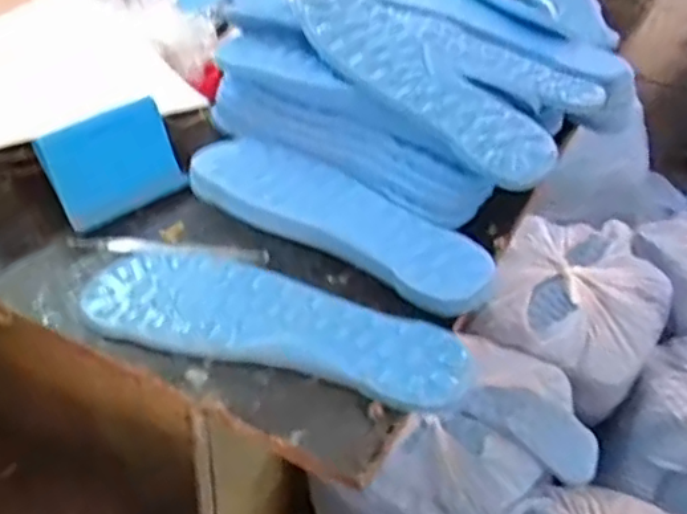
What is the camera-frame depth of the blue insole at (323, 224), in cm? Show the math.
Opposite edges: (198, 152), (490, 292)
Real size across the view ≈ 24.1 cm
Apparent size = √((490 - 198)² + (292 - 152)²) = 324 px
Focal length ≈ 770 px
Distance from the camera = focal length × real size / apparent size = 770 × 24.1 / 324 = 57.3 cm
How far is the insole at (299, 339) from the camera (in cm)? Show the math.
Opposite edges: (91, 279), (473, 373)
Real size across the view ≈ 25.8 cm
Apparent size = √((473 - 91)² + (373 - 279)²) = 393 px
Distance from the camera = focal length × real size / apparent size = 770 × 25.8 / 393 = 50.5 cm
